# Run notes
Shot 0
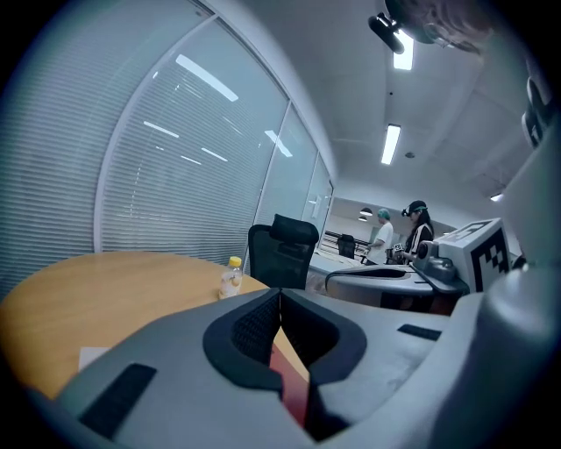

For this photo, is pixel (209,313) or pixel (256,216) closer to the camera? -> Pixel (209,313)
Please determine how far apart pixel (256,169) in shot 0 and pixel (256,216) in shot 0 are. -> Roughly 0.44 meters
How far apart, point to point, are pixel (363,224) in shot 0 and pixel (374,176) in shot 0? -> Roughly 1.81 meters
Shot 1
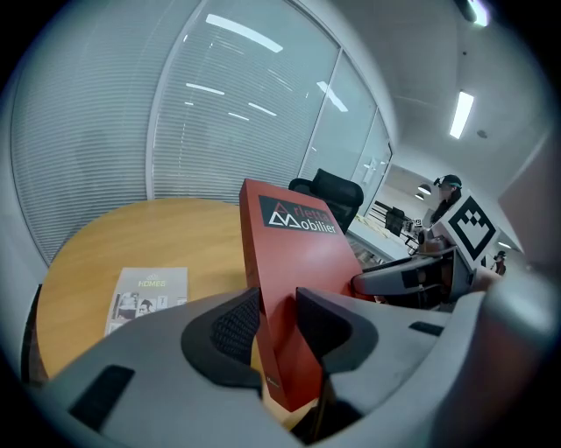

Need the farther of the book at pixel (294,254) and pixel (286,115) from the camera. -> Pixel (286,115)
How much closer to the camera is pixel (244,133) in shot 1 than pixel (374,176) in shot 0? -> 2.56 meters
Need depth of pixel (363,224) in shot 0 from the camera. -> Roughly 4.35 meters
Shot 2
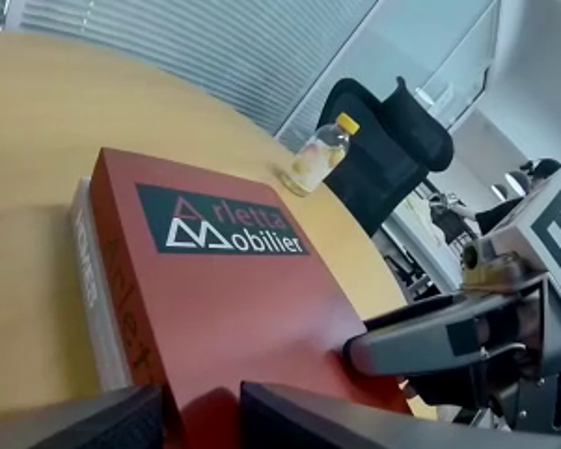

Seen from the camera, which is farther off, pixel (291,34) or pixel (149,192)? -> Pixel (291,34)
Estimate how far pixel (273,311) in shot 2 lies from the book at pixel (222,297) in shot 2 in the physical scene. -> Roughly 0.03 meters
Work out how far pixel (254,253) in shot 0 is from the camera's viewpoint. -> Roughly 0.81 meters
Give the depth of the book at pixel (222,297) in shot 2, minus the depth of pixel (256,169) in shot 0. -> -0.96 meters
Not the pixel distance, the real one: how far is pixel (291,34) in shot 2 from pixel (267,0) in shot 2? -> Roughly 0.18 meters
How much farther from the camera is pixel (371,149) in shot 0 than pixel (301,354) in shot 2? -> 2.60 meters
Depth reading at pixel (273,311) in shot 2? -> Roughly 0.15 meters
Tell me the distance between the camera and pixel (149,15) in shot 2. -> Roughly 0.58 meters
